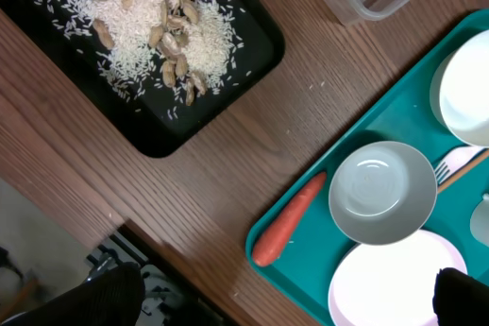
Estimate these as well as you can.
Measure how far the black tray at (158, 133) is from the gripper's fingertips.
30 cm

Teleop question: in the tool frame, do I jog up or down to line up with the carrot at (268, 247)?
down

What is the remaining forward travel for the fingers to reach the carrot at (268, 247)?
21 cm

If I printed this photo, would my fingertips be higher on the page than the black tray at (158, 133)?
no

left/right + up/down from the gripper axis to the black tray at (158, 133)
15 cm to the left; 4 cm down

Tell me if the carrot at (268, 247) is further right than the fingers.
no

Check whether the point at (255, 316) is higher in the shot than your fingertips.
no

